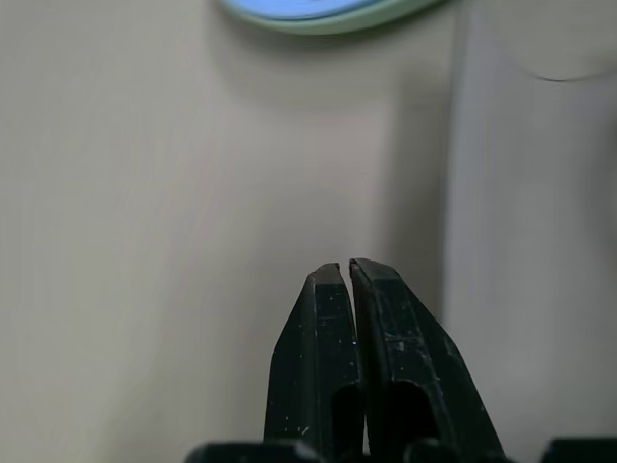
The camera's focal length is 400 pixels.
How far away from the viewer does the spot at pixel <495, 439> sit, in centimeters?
5.7 cm
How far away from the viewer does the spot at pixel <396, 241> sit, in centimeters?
14.2 cm
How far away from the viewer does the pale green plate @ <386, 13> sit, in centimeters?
15.5 cm
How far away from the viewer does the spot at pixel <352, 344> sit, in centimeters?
6.7 cm
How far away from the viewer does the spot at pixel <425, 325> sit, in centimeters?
7.0 cm
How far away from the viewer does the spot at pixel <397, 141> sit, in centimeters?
15.0 cm
